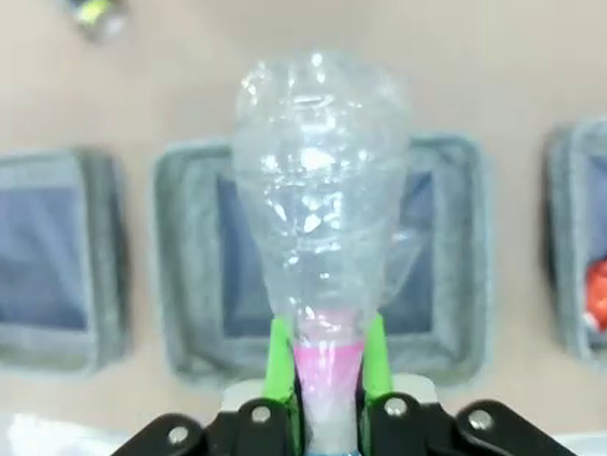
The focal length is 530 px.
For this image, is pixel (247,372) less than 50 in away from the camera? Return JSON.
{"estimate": true}
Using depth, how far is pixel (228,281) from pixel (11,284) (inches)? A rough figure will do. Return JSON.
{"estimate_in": 11}
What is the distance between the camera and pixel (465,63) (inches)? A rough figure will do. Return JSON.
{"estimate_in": 19}
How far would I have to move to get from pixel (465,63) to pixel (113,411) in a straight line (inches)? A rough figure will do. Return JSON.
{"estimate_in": 21}
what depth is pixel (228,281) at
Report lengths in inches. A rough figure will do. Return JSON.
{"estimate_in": 21}
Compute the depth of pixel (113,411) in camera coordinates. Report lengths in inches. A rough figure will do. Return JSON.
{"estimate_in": 22}
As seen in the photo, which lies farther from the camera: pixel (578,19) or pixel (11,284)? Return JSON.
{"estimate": "pixel (11,284)"}
